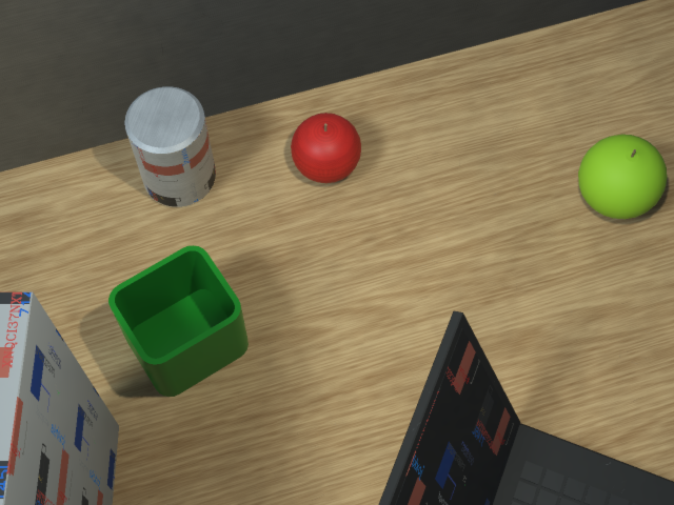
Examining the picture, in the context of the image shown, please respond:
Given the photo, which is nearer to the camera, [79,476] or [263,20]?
[79,476]

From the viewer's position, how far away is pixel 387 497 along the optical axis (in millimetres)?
719

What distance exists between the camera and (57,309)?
0.992 metres

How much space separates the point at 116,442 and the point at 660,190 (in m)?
0.555

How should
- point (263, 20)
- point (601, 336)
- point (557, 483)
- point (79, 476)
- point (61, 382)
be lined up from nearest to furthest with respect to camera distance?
point (61, 382) → point (79, 476) → point (557, 483) → point (601, 336) → point (263, 20)

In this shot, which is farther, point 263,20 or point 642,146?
point 263,20

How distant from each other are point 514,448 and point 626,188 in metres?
0.263

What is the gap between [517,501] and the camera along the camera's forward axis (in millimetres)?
901

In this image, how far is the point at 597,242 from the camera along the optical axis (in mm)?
1024

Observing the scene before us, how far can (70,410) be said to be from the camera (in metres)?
0.765

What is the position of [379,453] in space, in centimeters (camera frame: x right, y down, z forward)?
(3.8, 18.0, 93.1)

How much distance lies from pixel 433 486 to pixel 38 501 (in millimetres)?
285

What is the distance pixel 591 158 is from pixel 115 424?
50.7cm

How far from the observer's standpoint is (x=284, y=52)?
4.570 feet

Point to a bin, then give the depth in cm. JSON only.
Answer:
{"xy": [178, 317], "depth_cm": 98.6}

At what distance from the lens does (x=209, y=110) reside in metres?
1.457

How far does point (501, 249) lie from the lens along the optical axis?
102.1cm

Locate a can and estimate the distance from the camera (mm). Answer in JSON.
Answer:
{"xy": [171, 145], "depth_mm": 944}

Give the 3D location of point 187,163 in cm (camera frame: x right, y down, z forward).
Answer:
(-14.0, -8.3, 97.2)
